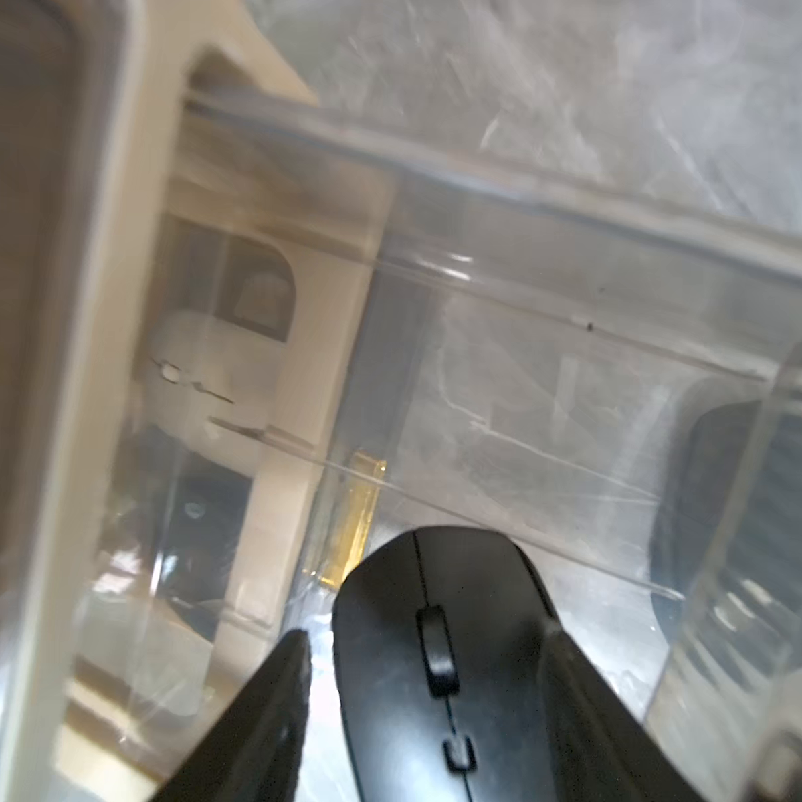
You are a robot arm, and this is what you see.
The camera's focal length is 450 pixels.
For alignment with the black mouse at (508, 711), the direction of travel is right.
